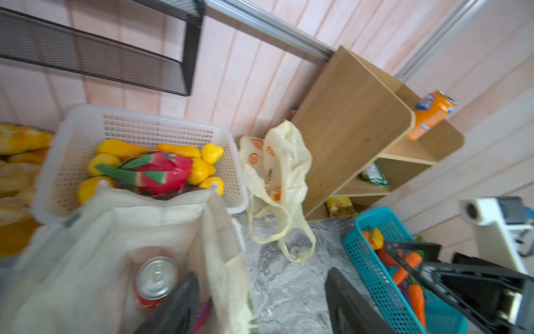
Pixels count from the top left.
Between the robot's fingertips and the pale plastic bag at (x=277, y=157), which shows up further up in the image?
the pale plastic bag at (x=277, y=157)
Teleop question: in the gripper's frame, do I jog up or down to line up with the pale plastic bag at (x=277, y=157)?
down
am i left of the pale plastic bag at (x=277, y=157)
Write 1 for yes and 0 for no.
1
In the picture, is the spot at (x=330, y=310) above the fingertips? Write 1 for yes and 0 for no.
0
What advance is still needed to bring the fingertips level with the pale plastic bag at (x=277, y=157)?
401 mm
